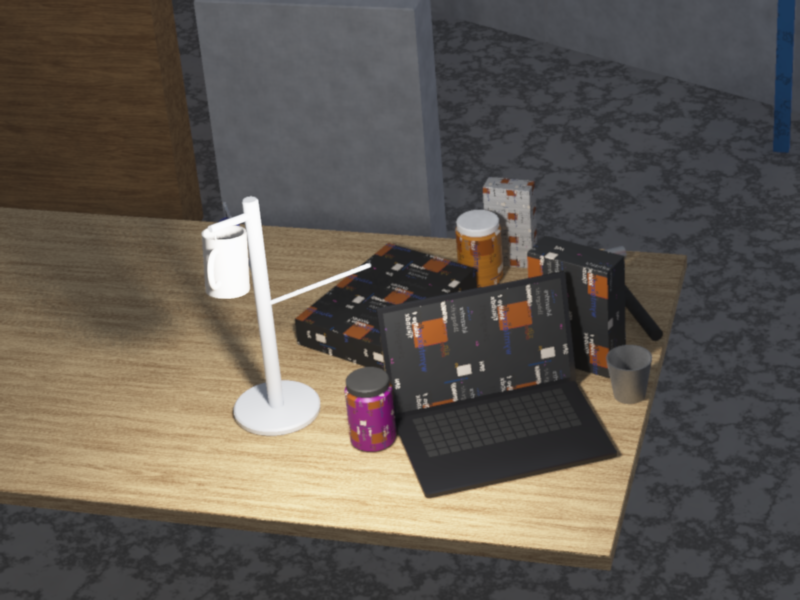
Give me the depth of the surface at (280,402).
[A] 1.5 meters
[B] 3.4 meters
B
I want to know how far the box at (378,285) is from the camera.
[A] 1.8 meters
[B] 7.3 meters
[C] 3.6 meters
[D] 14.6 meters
C
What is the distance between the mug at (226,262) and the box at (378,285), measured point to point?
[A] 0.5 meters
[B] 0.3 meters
A
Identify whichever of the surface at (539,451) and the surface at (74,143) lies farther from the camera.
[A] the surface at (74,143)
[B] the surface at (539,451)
A
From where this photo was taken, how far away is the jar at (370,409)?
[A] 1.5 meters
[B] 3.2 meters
B
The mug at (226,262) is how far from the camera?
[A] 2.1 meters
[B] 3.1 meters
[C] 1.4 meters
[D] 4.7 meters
B
